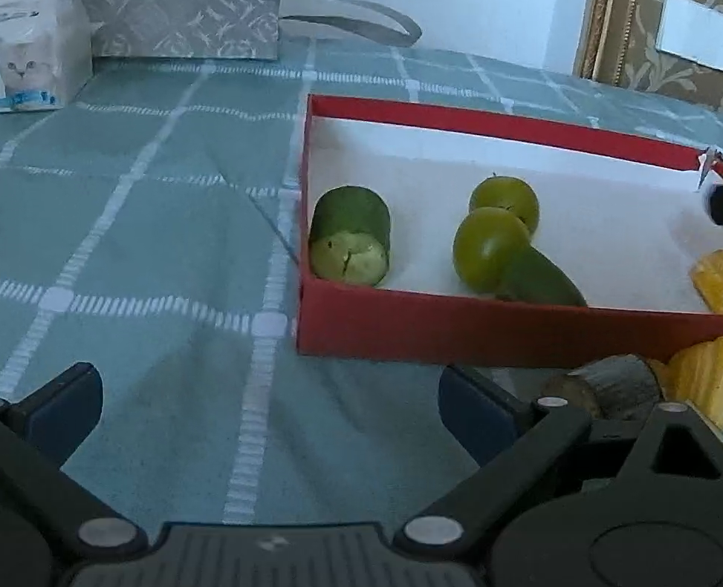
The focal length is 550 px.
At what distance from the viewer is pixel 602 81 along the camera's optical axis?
0.715m

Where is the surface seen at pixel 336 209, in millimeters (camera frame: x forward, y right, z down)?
(226, -10, -34)

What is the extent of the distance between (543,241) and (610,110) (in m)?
0.350

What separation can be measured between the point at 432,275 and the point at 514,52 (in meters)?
0.675

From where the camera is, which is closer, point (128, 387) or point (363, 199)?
point (128, 387)

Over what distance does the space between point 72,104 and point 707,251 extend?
463 mm

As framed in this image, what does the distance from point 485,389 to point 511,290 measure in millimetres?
95

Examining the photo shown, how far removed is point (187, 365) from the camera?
0.619ft

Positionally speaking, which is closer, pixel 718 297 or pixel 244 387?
pixel 244 387

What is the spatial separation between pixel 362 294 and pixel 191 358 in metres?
0.065

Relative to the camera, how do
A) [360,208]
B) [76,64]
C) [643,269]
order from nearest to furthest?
1. [360,208]
2. [643,269]
3. [76,64]

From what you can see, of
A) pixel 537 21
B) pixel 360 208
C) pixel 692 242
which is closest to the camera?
pixel 360 208

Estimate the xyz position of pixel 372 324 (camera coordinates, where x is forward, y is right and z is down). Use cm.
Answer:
(19.3, 0.4, 1.1)

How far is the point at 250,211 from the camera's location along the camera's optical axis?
27.5cm

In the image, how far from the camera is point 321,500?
6.16 inches

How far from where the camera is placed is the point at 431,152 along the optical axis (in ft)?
1.149

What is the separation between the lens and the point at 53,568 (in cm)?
5.1

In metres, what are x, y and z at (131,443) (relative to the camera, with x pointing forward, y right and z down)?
(0.159, -0.070, 0.048)

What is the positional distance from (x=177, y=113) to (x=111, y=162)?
9.0 cm

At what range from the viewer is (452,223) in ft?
0.952

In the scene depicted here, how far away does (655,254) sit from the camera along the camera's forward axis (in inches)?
11.85

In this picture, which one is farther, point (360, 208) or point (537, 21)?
point (537, 21)

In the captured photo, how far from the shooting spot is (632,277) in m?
0.278
